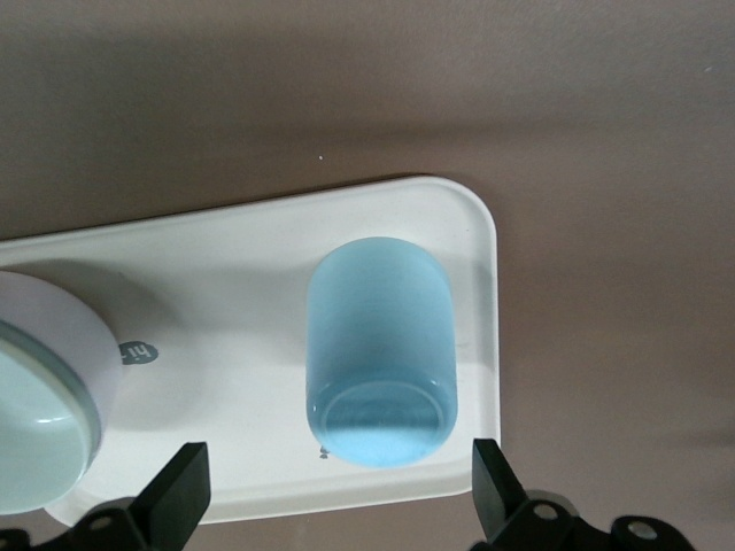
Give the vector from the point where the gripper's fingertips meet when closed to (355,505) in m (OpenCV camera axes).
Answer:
(-0.001, 0.098, 0.152)

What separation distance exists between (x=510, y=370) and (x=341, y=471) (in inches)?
5.33

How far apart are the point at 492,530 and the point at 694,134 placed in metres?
0.196

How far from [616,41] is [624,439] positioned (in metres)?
0.247

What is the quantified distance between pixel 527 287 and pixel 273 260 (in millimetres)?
136

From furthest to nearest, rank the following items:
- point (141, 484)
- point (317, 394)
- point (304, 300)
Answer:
point (141, 484) → point (304, 300) → point (317, 394)

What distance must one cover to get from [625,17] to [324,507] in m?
0.333

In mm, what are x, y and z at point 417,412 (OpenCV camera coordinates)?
(16, 46, 155)

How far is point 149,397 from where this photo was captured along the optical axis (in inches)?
10.67

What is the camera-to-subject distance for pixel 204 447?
0.485 ft

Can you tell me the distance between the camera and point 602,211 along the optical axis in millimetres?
221

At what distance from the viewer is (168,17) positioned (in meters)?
0.178

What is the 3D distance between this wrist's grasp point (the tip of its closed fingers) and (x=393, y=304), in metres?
0.058

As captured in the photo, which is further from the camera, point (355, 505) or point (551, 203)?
point (355, 505)

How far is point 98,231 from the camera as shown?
219 millimetres

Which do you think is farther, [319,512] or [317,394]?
[319,512]

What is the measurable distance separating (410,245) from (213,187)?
10.0 centimetres

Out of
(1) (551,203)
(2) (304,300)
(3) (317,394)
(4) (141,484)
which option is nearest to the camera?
(3) (317,394)

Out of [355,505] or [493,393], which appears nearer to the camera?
[493,393]

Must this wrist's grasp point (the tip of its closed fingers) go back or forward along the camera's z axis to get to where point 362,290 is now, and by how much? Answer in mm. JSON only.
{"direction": "forward", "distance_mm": 24}

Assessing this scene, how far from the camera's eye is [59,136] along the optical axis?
19.9 cm

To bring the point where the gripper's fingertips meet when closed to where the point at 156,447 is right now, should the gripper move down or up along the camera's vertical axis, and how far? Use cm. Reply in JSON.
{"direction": "down", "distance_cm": 4.8}

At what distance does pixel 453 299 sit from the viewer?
0.790 ft

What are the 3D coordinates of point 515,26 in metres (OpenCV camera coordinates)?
(0.059, -0.104, 0.182)

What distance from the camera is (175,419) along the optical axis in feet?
0.920

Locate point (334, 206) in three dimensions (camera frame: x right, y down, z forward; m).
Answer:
(-0.018, -0.036, 0.215)

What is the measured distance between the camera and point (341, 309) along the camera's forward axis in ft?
0.601
